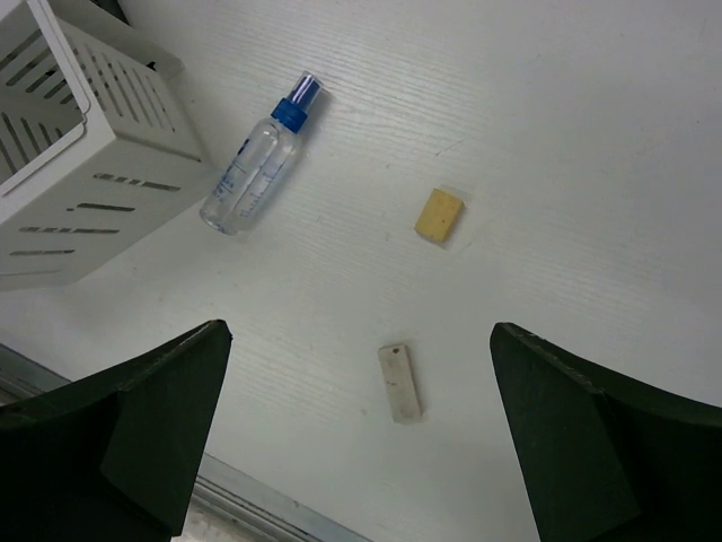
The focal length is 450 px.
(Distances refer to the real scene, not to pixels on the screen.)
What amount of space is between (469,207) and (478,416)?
146 mm

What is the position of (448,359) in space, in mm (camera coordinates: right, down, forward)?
(65, 64, 315)

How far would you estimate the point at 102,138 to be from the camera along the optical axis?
0.226 meters

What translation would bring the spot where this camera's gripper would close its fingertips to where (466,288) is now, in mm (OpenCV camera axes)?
(76, -7, 161)

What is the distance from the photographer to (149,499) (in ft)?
0.316

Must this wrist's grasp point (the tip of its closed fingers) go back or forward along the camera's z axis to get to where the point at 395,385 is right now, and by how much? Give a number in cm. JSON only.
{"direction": "forward", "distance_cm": 16.5}

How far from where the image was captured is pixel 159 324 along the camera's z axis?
1.218 ft

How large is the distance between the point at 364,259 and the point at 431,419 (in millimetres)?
125

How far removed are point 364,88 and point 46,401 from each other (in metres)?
0.292

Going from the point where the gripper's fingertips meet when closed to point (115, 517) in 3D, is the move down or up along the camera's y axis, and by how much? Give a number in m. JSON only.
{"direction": "down", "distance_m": 0.027}

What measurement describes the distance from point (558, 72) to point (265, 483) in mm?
370

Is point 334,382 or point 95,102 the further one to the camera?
point 334,382

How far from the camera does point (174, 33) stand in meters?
0.355

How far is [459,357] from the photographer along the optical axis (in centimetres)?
31.3

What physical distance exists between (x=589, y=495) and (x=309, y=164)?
0.289 m

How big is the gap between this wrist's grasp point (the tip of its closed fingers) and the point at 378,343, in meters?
0.182

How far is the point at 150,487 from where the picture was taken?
0.097 m

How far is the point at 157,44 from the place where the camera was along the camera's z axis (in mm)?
359

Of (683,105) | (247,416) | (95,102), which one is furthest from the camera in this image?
(247,416)

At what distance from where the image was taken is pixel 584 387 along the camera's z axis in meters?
0.086

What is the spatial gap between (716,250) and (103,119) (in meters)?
0.363

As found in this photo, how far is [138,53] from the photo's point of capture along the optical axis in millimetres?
317

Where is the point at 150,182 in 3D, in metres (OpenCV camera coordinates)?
(-0.134, -0.056, 0.287)

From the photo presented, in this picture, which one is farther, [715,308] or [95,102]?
[715,308]

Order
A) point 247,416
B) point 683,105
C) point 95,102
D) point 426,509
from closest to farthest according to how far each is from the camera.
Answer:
point 95,102 < point 683,105 < point 426,509 < point 247,416

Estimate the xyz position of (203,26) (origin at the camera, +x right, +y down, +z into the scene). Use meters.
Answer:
(-0.121, -0.192, 0.349)

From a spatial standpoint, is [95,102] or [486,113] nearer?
[95,102]
